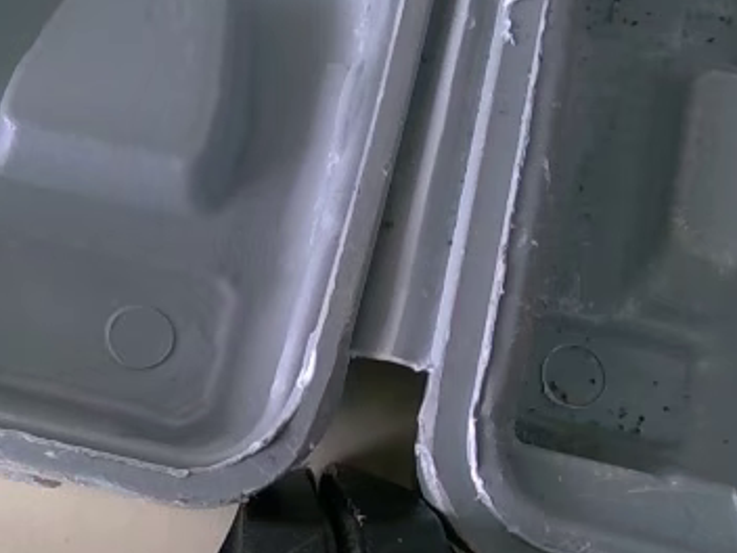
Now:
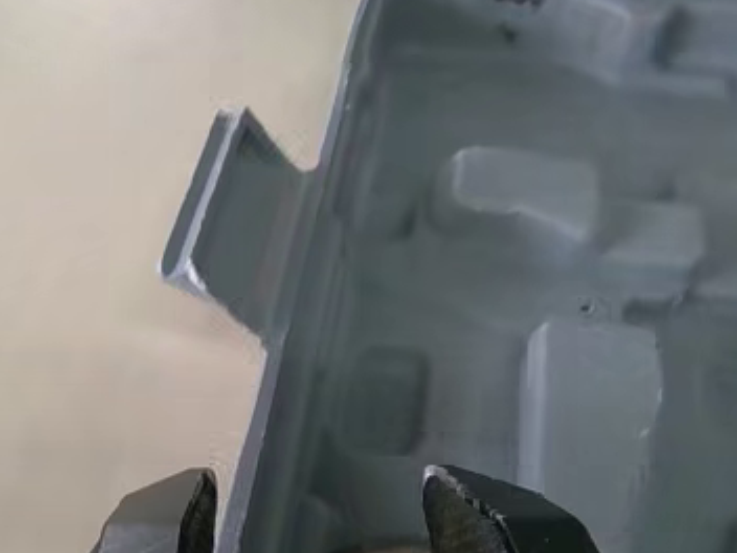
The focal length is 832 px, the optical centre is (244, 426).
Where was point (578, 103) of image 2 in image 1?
out of view
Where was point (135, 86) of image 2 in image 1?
out of view
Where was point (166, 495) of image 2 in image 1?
on the gripper
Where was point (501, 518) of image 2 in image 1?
on the gripper
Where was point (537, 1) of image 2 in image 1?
out of view
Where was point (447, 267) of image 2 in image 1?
out of view
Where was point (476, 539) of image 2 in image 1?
on the gripper
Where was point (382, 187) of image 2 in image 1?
out of view
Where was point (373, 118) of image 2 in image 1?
out of view
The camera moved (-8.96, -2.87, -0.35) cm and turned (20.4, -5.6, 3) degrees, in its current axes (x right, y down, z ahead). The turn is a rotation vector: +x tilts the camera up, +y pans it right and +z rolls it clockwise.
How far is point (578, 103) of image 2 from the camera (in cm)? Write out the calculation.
Same point in image 1: out of view, so can't triangulate
Estimated depth ≈ 18.6 cm
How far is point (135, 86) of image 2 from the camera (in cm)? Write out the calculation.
Same point in image 1: out of view, so can't triangulate
Estimated depth ≈ 20.7 cm
